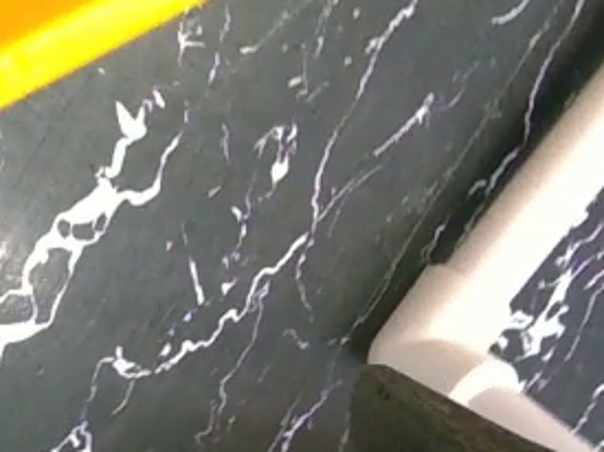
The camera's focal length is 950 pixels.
- What distance separates point (422, 260) from the camera? Roughly is fine.
- 0.37 meters.
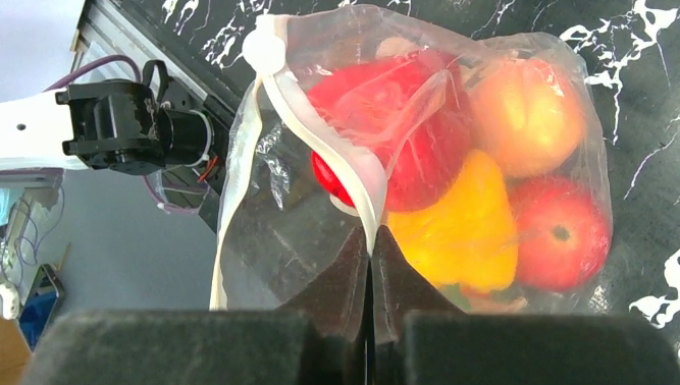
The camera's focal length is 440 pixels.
- What distance separates the red fruit at (555, 234) from the camera? Roughly is fine.
- 0.22 meters.
